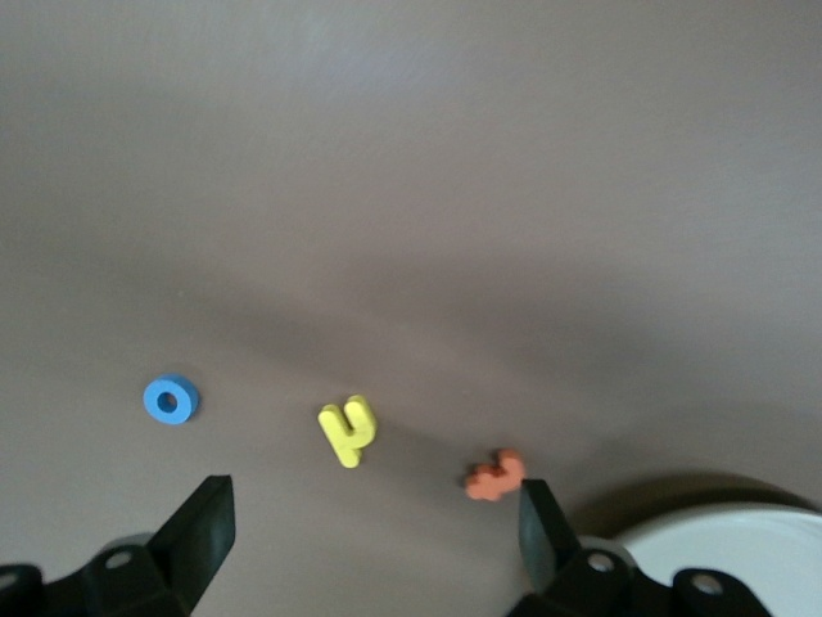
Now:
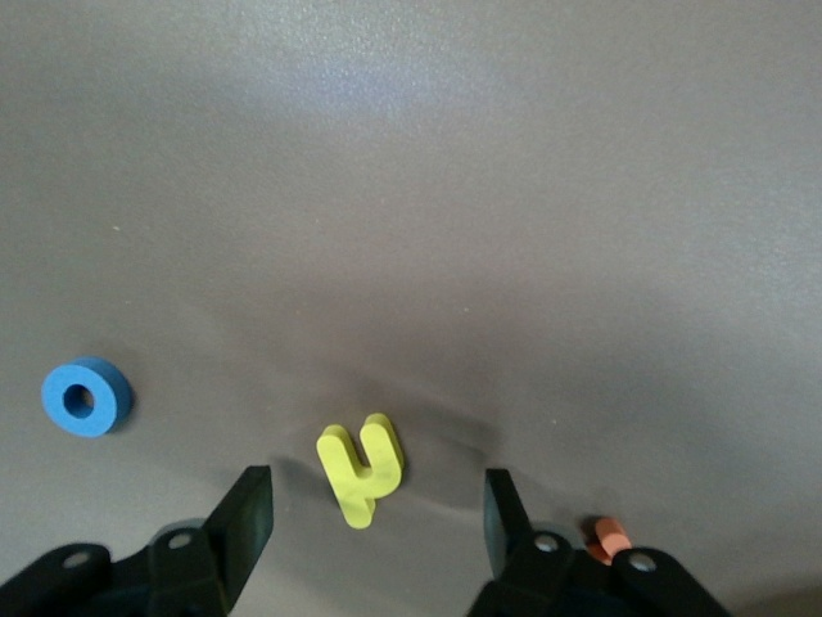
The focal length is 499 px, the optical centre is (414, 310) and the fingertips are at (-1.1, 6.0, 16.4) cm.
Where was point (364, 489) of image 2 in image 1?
[350, 443]
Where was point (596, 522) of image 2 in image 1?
[499, 451]
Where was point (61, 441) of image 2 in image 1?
[157, 428]
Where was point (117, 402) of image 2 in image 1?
[191, 401]
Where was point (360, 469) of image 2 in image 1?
[348, 430]
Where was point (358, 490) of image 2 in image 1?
[347, 444]
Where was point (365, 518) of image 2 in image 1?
[354, 461]
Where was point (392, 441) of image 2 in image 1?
[366, 412]
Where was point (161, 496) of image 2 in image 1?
[223, 458]
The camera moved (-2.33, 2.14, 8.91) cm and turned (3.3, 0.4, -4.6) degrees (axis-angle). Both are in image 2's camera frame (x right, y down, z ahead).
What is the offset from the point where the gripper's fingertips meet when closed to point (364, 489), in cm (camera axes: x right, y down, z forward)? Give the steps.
In image 1: (350, 443)
Lens distortion: small
Without the rotation = (350, 443) rotated by (-3.3, -0.4, 4.6) degrees = (334, 469)
Shift in x = 334 - 364 = -30 px
Pixels from centre = 334 - 414 = -80 px
Depth = (focal length * move right - pixels from centre * move ahead) / shift = (499 * (-2.33) - (-80) * 8.91) / (-30) = (-1162.67 - (-712.8)) / (-30) = -449.87 / (-30) = 15.0 cm
Right of the camera = (x - centre x) * depth / focal length = (364 - 414) * 15.0 / 499 = -1.5 cm
Down from the camera = (y - centre y) * depth / focal length = (489 - 310) * 15.0 / 499 = 5.4 cm
From the fingertips = (right, down, depth) - fingertips = (-1.5, 5.4, 15.0) - (-1.1, 6.0, 16.4) = (-0.4, -0.6, -1.4) cm
Between the fingers? yes
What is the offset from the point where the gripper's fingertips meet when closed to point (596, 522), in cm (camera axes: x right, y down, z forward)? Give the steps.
In image 1: (499, 451)
Lens distortion: small
Without the rotation = (499, 451) rotated by (-3.3, -0.4, 4.6) degrees = (484, 489)
Shift in x = 484 - 596 = -112 px
Pixels from centre = 484 - 414 = 70 px
Depth = (focal length * move right - pixels from centre * move ahead) / shift = (499 * (-2.33) - 70 * 8.91) / (-112) = (-1162.67 - 623.7) / (-112) = -1786.37 / (-112) = 15.9 cm
Right of the camera = (x - centre x) * depth / focal length = (596 - 414) * 15.9 / 499 = 5.8 cm
Down from the camera = (y - centre y) * depth / focal length = (522 - 310) * 15.9 / 499 = 6.8 cm
From the fingertips = (right, down, depth) - fingertips = (5.8, 6.8, 15.9) - (-1.1, 6.0, 16.4) = (6.9, 0.8, -0.5) cm
Between the fingers? no
